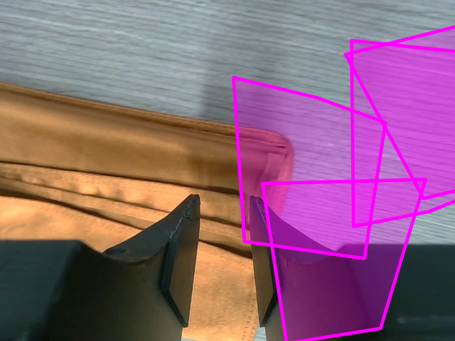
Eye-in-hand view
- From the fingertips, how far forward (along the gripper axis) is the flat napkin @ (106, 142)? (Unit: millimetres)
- Around 33 mm
